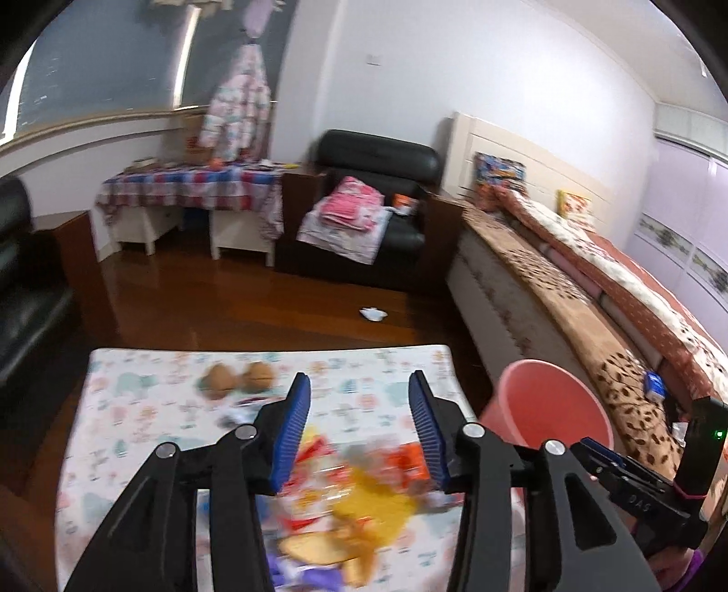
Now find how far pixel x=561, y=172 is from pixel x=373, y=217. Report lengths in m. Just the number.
1.65

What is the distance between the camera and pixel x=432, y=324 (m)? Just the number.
1.33

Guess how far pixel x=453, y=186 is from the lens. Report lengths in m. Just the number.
1.72

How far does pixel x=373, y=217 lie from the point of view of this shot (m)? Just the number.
1.31

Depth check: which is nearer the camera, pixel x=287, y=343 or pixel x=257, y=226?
pixel x=287, y=343

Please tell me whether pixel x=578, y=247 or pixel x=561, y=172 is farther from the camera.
pixel x=561, y=172

